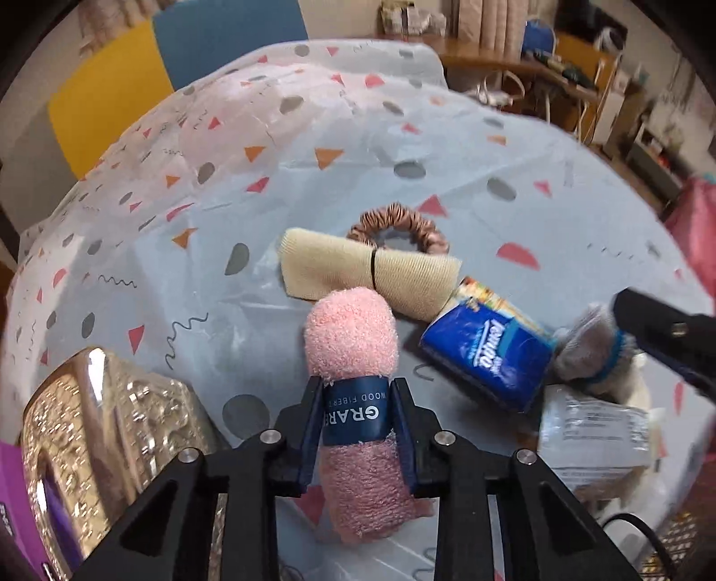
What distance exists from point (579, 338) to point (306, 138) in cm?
27.9

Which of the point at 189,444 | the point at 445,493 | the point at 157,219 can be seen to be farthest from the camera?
the point at 157,219

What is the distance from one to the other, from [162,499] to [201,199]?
300 millimetres

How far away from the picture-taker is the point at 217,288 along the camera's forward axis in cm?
19.4

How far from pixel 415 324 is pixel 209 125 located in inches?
15.07

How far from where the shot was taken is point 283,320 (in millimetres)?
182

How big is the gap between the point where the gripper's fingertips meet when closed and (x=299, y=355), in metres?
0.054

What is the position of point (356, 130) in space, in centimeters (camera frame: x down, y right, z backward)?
(-18.5, 0.1, -23.7)

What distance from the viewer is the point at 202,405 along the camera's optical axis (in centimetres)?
15.0

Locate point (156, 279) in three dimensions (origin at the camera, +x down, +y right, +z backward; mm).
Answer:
(-29, -178, -197)

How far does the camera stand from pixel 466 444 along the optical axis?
0.073m

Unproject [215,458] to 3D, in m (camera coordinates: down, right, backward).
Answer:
(0.045, -0.043, -0.068)

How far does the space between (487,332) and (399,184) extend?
0.523 feet

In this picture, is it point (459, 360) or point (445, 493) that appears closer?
point (445, 493)

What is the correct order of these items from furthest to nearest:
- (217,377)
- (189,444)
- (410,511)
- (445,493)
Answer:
1. (217,377)
2. (189,444)
3. (410,511)
4. (445,493)

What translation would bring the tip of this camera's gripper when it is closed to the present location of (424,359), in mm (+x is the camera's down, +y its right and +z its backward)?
(-6, 42, -34)

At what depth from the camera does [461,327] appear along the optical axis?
14.3 centimetres

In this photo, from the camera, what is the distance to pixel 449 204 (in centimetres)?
21.6

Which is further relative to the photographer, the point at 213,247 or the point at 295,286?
the point at 213,247

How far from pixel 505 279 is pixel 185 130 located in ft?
1.603

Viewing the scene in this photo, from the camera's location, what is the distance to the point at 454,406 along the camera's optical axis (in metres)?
0.150

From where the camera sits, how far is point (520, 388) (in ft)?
0.412

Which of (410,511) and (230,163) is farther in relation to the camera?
(230,163)

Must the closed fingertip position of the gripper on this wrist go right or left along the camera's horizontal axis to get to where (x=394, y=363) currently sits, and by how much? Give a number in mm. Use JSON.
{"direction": "right", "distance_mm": 19}

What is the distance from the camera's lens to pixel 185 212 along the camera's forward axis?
0.244 m

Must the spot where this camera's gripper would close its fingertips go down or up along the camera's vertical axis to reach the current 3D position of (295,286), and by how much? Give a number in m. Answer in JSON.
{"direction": "up", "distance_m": 0.052}

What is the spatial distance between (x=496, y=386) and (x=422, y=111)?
1.181ft
